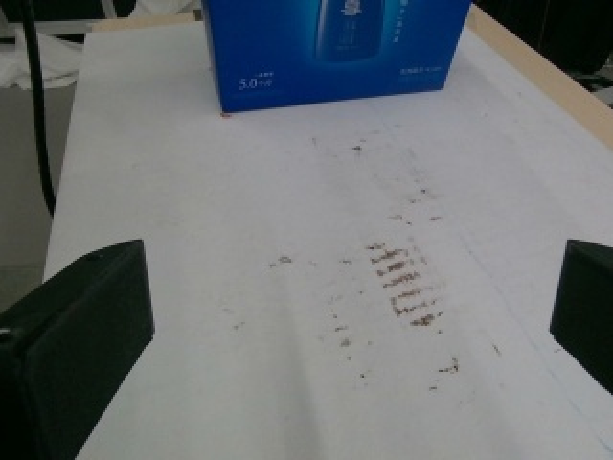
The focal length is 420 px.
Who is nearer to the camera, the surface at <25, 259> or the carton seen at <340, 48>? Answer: The carton seen at <340, 48>.
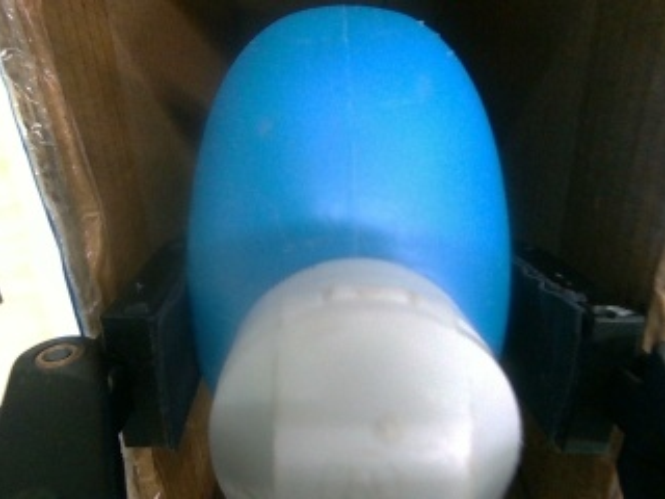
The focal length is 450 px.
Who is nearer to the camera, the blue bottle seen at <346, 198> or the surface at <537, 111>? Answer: The blue bottle seen at <346, 198>.
